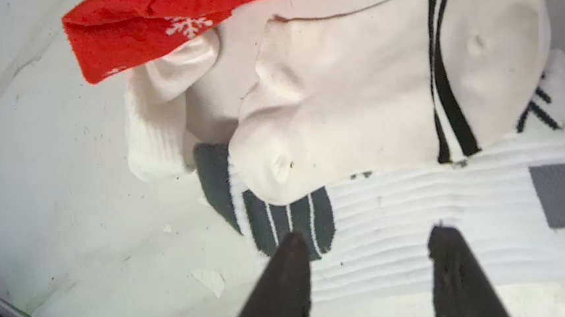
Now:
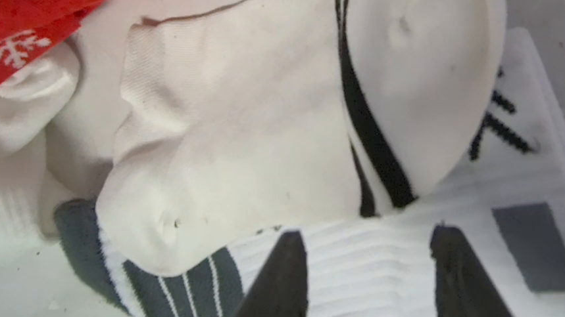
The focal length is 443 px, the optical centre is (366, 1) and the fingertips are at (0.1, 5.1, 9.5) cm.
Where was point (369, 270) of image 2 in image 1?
[433, 212]
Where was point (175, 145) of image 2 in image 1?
[294, 109]
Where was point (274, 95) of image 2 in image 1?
[376, 79]
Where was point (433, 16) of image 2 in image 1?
[500, 36]
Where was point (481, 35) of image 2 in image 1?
[532, 51]
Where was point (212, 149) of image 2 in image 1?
[325, 114]
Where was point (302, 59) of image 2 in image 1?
[399, 56]
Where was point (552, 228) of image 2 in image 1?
out of view
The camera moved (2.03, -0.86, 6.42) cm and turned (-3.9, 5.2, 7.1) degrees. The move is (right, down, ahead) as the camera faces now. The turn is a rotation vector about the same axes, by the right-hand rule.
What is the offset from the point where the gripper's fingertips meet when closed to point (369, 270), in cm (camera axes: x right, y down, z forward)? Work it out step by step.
Same point in image 1: (433, 212)
Lens distortion: small
Corrected for the turn = (433, 212) rotated by (3.9, -5.2, -7.1) degrees = (414, 167)
Shift in y = 167 - 270 = -103 px
Pixels from centre = 167 - 1 = 166 px
Depth = (focal length * move down - pixels from centre * move ahead) / shift = (443 * (-0.86) - 166 * 6.42) / (-103) = (-380.98 - 1065.72) / (-103) = -1446.7 / (-103) = 14.0 cm
Right of the camera: about 0.1 cm
Down from the camera: about 7.9 cm
Offset = (right, down, depth) - fingertips = (0.1, 7.9, 14.0) - (0.1, 5.1, 9.5) = (0.0, 2.8, 4.5) cm
Between the fingers? no
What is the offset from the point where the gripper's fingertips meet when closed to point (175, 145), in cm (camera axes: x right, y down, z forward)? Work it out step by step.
Same point in image 1: (294, 109)
Lens distortion: small
Corrected for the turn = (294, 109) rotated by (3.9, -5.2, -7.1) degrees = (266, 90)
Shift in x = 266 - 175 = 91 px
Pixels from centre = 266 - 366 = -100 px
Depth = (focal length * move right - pixels from centre * move ahead) / shift = (443 * 2.03 - (-100) * 6.42) / 91 = (899.29 - (-642)) / 91 = 1541.29 / 91 = 16.9 cm
Right of the camera: about -7.3 cm
Down from the camera: about 5.1 cm
Offset = (right, down, depth) - fingertips = (-7.3, 5.1, 16.9) - (0.1, 5.1, 9.5) = (-7.4, 0.0, 7.4) cm
Between the fingers? no
